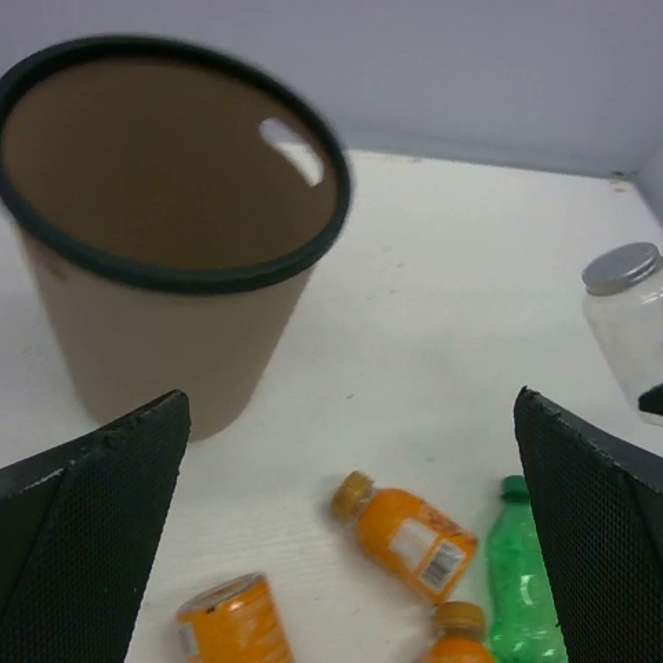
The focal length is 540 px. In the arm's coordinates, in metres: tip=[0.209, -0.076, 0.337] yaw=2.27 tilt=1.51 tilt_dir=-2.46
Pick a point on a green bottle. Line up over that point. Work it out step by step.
Green bottle: pixel (524, 634)
Spot straight below the gripper: (227, 609)
Error right in the picture ≈ 0.230 m
Error up in the picture ≈ 0.000 m
Picture right, in the arm's axes = (cos(yaw), sin(yaw)) = (cos(2.27), sin(2.27)) = (-0.644, 0.765)
Picture up, in the arm's axes = (-sin(yaw), cos(yaw)) = (-0.765, -0.644)
Move = error right × picture right + error up × picture up = 0.230 × (-0.644, 0.765) + 0.000 × (-0.765, -0.644) = (-0.148, 0.176) m
New position = tip + move = (0.209, -0.076) + (-0.148, 0.176) = (0.061, 0.100) m
Length of the move = √((-0.148)² + 0.176²) = 0.230 m
Lined up before moving (within 0.02 m)? 0.230 ≥ 0.02, so no
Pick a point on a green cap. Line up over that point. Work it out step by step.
Green cap: pixel (514, 491)
Spot straight below the gripper: (227, 609)
Error right in the picture ≈ 0.242 m
Error up in the picture ≈ 0.119 m
Picture right, in the arm's axes = (cos(yaw), sin(yaw)) = (cos(2.27), sin(2.27)) = (-0.644, 0.765)
Picture up, in the arm's axes = (-sin(yaw), cos(yaw)) = (-0.765, -0.644)
Move = error right × picture right + error up × picture up = 0.242 × (-0.644, 0.765) + 0.119 × (-0.765, -0.644) = (-0.247, 0.108) m
New position = tip + move = (0.209, -0.076) + (-0.247, 0.108) = (-0.038, 0.032) m
Length of the move = √((-0.247)² + 0.108²) = 0.270 m
Lined up before moving (within 0.02 m)? 0.270 ≥ 0.02, so no
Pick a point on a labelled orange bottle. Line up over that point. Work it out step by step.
Labelled orange bottle: pixel (410, 537)
Spot straight below the gripper: (227, 609)
Error right in the picture ≈ 0.128 m
Error up in the picture ≈ 0.059 m
Picture right, in the arm's axes = (cos(yaw), sin(yaw)) = (cos(2.27), sin(2.27)) = (-0.644, 0.765)
Picture up, in the arm's axes = (-sin(yaw), cos(yaw)) = (-0.765, -0.644)
Move = error right × picture right + error up × picture up = 0.128 × (-0.644, 0.765) + 0.059 × (-0.765, -0.644) = (-0.128, 0.060) m
New position = tip + move = (0.209, -0.076) + (-0.128, 0.060) = (0.081, -0.016) m
Length of the move = √((-0.128)² + 0.060²) = 0.141 m
Lined up before moving (within 0.02 m)? 0.141 ≥ 0.02, so no
